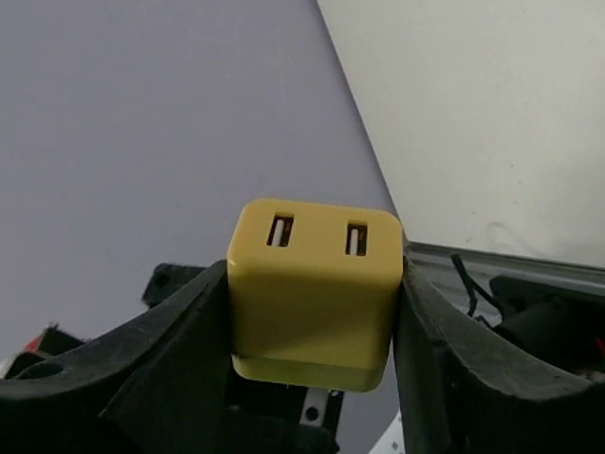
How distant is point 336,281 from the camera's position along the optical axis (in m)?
0.122

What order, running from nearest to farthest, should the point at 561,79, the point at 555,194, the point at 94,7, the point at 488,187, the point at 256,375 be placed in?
the point at 256,375
the point at 561,79
the point at 555,194
the point at 488,187
the point at 94,7

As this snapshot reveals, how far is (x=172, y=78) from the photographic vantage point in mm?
657

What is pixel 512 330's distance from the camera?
42.7cm

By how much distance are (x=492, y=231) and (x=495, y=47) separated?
189mm

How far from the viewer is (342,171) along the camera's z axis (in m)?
0.715

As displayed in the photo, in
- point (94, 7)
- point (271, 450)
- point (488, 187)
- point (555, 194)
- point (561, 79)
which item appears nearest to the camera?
point (271, 450)

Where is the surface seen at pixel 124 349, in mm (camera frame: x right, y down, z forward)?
(-29, 20, 89)

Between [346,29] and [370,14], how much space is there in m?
0.075

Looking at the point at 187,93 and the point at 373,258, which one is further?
the point at 187,93

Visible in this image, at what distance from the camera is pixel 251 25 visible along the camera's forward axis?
2.235 ft

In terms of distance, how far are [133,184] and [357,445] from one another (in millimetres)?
444

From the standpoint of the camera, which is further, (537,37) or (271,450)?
(537,37)

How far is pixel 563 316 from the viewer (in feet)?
1.401

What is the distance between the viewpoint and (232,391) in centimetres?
24.7

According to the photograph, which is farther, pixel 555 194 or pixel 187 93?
pixel 187 93

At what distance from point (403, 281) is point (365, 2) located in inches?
20.34

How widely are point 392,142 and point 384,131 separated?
1.9cm

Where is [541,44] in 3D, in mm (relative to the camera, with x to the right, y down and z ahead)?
(170, -130, 366)

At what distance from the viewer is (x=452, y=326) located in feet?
0.320

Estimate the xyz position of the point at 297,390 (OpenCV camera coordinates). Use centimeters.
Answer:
(-0.2, 7.6, 25.2)

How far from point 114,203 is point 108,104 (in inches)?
4.64

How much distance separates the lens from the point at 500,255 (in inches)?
20.92
